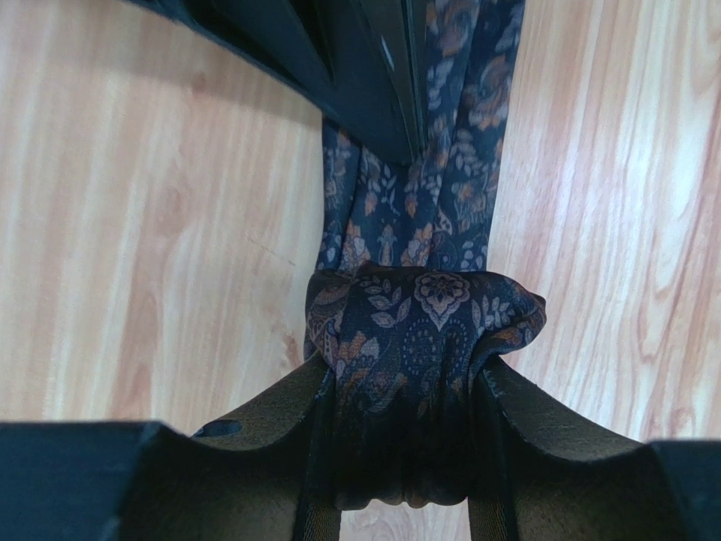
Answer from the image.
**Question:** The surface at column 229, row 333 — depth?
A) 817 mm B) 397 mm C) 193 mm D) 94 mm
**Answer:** C) 193 mm

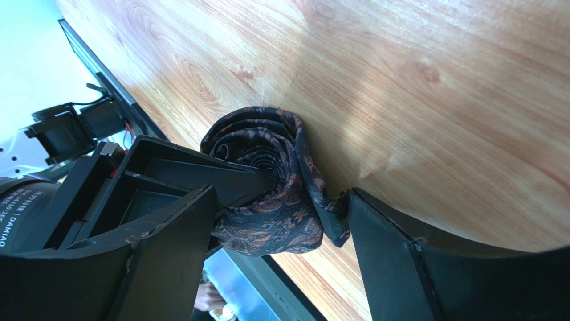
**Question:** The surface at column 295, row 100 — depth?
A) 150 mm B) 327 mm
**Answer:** A) 150 mm

